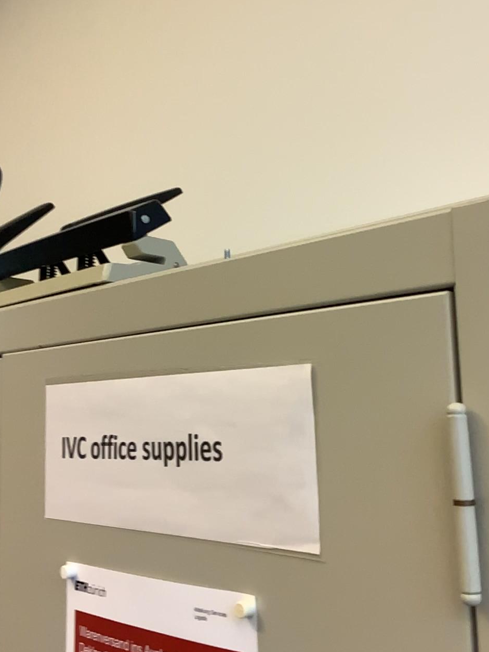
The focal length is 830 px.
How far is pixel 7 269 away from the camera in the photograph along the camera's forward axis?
0.97m

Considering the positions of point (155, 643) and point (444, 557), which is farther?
point (155, 643)

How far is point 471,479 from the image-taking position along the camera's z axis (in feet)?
1.29

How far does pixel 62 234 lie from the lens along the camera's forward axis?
2.83 feet

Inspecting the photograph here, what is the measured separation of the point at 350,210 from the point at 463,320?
757 mm

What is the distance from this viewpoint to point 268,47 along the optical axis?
4.25 ft

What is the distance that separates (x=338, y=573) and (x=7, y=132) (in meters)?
1.71

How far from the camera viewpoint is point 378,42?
3.70 feet

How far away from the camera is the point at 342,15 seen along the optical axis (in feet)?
3.87

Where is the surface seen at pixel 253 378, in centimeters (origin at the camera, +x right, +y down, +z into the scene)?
(1, 3, 51)

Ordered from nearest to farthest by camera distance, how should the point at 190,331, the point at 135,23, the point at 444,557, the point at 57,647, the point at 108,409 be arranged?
1. the point at 444,557
2. the point at 190,331
3. the point at 108,409
4. the point at 57,647
5. the point at 135,23

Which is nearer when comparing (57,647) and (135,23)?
(57,647)

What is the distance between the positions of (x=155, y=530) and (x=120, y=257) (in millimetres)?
340

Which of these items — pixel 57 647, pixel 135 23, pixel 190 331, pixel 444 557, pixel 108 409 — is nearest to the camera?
pixel 444 557

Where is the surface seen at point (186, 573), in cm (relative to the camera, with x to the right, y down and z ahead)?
(-4, 16, 55)

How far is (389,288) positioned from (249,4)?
104cm

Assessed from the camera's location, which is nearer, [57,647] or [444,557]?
[444,557]

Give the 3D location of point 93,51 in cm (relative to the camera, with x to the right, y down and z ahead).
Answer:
(-31, -56, 168)

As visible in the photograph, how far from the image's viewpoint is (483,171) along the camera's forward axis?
100 centimetres

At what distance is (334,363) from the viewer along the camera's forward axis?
46 cm

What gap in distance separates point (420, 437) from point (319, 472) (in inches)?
3.0

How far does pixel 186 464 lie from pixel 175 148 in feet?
3.28

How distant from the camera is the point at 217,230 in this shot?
4.44 ft
